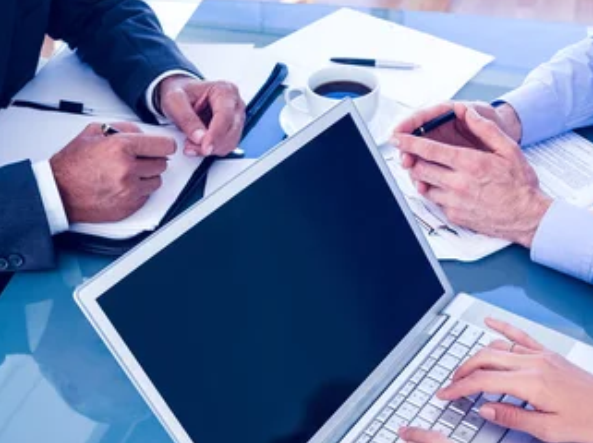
[request] Which is larger in absolute terms, the white coffee cup or the saucer?
[reply] saucer
